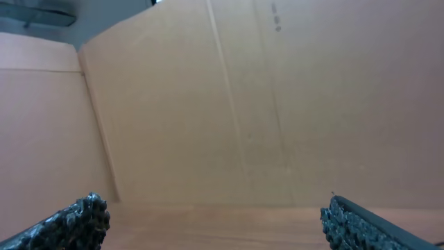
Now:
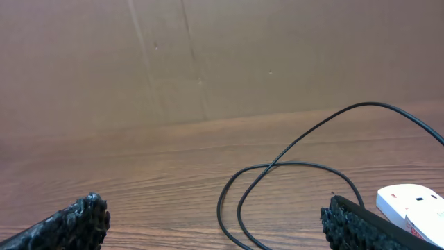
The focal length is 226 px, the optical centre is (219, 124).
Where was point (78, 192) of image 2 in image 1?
out of view
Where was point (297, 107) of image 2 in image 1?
[397, 203]
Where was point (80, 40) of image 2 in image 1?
[190, 131]
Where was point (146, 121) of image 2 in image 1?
[236, 200]
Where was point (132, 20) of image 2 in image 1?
[231, 117]
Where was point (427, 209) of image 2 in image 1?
out of view
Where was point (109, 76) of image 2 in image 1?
[209, 159]
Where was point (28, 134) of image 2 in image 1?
[140, 199]
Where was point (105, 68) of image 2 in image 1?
[206, 153]
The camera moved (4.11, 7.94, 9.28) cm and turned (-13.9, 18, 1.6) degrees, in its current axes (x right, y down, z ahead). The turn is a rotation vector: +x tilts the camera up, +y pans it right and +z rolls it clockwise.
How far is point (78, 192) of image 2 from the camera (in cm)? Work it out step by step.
Same point in image 1: out of view, so can't triangulate
Depth ≈ 45.0 cm
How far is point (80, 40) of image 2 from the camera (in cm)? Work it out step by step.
Same point in image 1: (190, 131)
Lens distortion: small
Without the rotation = (190, 131) rotated by (13.9, -18, -1.6) degrees = (110, 75)
Shift in y = 75 − 40 = 35 px
Pixels from centre = 75 − 124 = -49 px
Depth = (focal length × move down − pixels from centre × move ahead) / shift = (226 × 7.94 − (-49) × 9.28) / 35 = (1794.44 − (-454.72)) / 35 = 2249.16 / 35 = 64.3 cm
